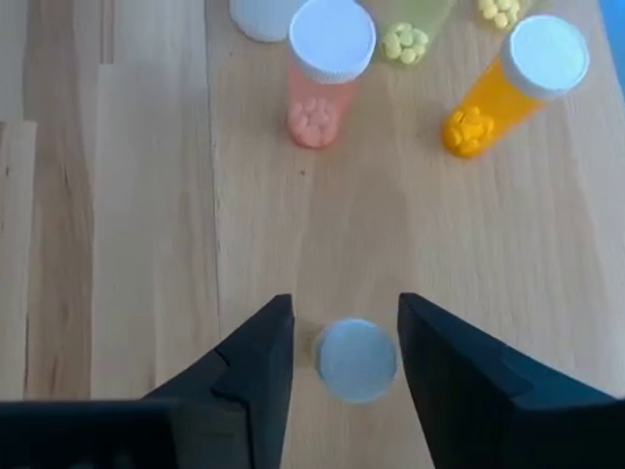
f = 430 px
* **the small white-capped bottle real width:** 0.8 in
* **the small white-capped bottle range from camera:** 4.0 in
